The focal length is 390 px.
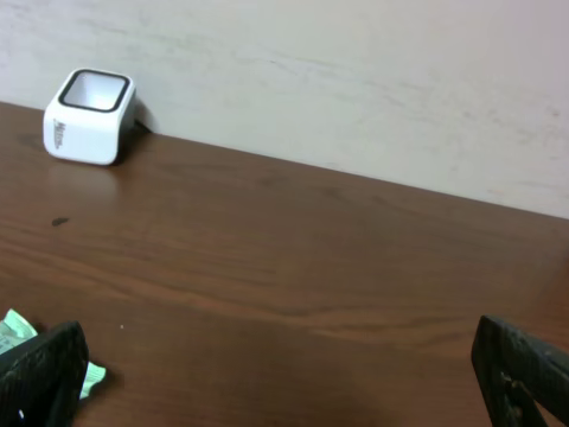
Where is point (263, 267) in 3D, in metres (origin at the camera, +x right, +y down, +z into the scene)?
(-0.021, 0.053, 0.381)

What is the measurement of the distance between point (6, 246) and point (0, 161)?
168 mm

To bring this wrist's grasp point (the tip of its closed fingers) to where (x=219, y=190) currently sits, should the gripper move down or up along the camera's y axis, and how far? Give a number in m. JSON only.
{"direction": "up", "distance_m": 0.064}

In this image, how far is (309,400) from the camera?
0.883 ft

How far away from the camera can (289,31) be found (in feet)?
1.730

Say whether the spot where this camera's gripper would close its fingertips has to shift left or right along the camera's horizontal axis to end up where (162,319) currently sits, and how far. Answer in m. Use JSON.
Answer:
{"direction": "left", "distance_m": 0.092}

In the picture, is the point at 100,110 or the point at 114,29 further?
the point at 114,29

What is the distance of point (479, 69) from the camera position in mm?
549

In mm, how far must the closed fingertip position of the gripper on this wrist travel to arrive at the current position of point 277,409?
190

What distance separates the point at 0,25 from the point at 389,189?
0.620m

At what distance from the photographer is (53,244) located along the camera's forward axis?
34.1 cm

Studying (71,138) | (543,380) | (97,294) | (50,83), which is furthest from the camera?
(50,83)

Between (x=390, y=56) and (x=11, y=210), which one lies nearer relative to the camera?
(x=11, y=210)

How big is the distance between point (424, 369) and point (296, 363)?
0.356 ft

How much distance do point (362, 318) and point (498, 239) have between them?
31.2 centimetres

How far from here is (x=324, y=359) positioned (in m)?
0.302

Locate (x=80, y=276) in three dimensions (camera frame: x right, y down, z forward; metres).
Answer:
(-0.172, 0.053, 0.317)

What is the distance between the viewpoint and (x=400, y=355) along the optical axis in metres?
0.324

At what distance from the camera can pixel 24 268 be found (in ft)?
1.019

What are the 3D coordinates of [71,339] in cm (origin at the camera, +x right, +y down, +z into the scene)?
(-4.8, 2.9, 8.6)

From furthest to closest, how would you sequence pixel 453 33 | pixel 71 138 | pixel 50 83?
pixel 50 83 → pixel 453 33 → pixel 71 138

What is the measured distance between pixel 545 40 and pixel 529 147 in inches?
6.08

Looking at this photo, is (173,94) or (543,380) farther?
(173,94)

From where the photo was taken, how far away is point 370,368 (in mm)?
305

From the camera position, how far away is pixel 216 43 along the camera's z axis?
0.537 m

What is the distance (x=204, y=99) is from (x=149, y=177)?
0.164 metres

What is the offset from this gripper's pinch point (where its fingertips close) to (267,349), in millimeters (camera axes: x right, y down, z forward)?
(-10, 71, 204)
